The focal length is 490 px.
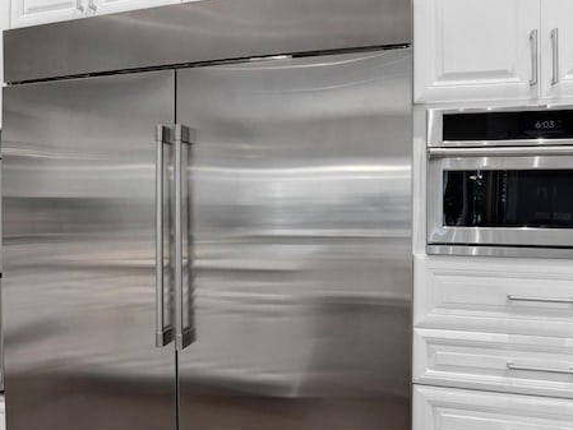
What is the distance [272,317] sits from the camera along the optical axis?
158 centimetres

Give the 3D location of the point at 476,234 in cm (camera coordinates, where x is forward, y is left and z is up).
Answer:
(145, -56, -6)

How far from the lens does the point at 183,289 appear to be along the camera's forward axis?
64.6 inches

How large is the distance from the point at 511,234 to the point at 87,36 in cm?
160

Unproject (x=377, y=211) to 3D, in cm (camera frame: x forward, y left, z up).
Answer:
(148, -27, 1)

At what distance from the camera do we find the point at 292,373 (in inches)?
61.8

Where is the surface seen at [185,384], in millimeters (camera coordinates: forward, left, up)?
(1684, 348, -585)

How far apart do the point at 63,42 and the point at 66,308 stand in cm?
100

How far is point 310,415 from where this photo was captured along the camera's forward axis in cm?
156

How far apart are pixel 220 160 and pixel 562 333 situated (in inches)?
45.2

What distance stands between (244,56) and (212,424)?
1.24 m

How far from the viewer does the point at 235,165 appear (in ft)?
5.22

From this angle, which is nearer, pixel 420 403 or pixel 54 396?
pixel 420 403

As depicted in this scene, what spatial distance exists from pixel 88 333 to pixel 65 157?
25.8 inches

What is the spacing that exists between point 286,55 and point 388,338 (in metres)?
0.94

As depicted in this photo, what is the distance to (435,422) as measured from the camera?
1497 mm

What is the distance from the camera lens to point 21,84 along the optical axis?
1.89m

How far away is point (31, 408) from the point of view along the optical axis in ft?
6.23

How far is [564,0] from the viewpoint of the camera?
4.53ft

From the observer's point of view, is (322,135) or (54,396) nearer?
(322,135)

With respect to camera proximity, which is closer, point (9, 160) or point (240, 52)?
point (240, 52)
